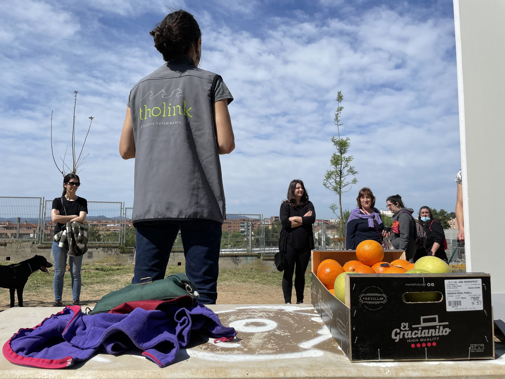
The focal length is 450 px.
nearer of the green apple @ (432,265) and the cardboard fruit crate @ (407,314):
The cardboard fruit crate.
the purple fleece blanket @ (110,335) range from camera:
966 millimetres.
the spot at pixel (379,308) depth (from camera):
944 millimetres.
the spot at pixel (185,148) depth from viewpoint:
1316 millimetres.
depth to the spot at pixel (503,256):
1307 millimetres.
